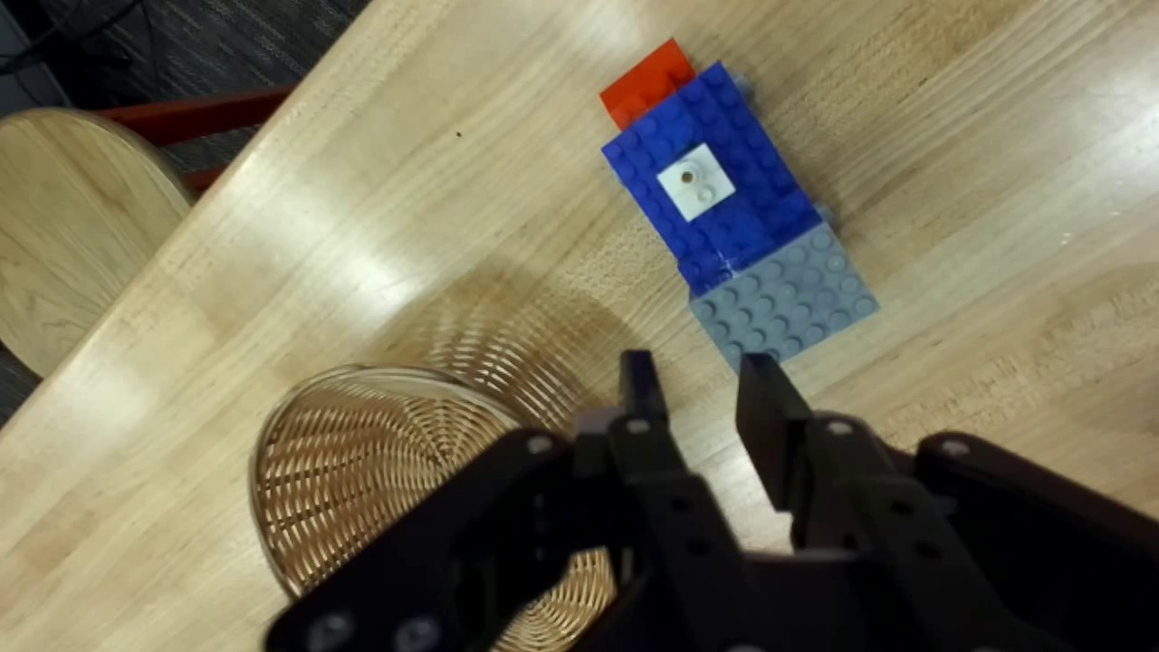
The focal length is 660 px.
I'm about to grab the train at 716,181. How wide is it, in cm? 4.5
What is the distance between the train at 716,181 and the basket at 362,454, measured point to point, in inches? 8.7
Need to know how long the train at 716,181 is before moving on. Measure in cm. 11.5
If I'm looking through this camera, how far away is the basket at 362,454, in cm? 32.1
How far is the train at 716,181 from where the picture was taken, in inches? 7.5
